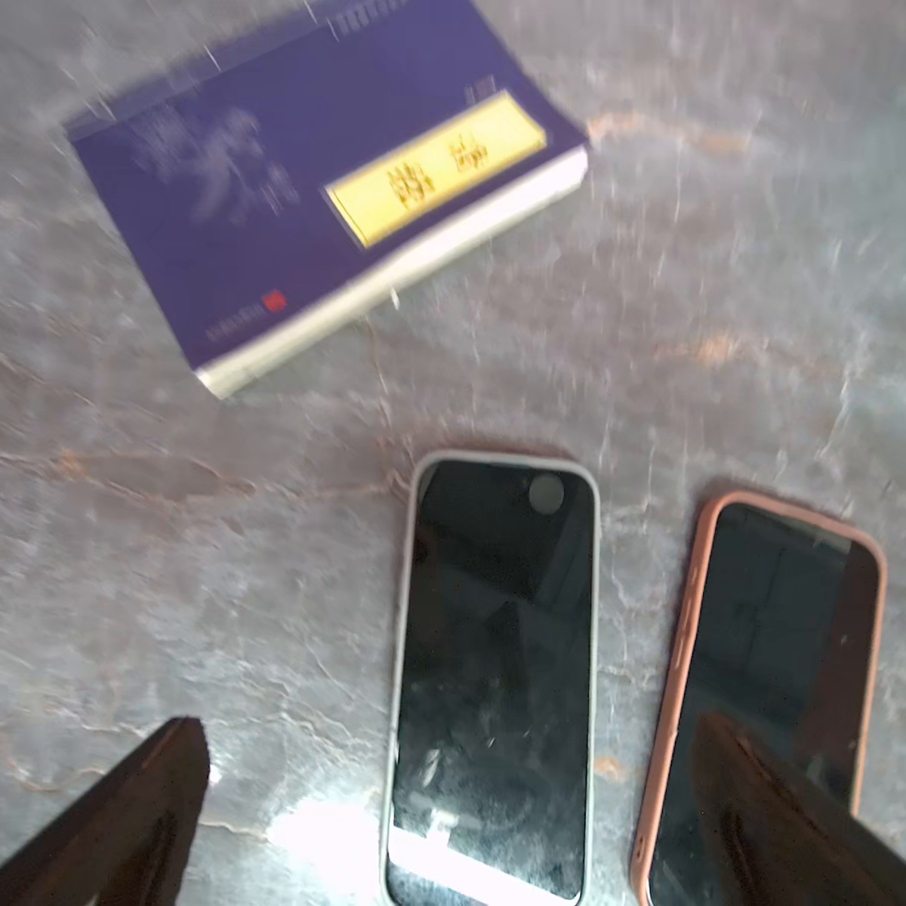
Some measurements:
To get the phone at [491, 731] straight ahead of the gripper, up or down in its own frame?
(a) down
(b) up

a

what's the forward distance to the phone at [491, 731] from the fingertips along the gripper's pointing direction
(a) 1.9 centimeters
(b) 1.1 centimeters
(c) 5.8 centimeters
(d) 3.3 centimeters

c

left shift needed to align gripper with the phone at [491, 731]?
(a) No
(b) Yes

a

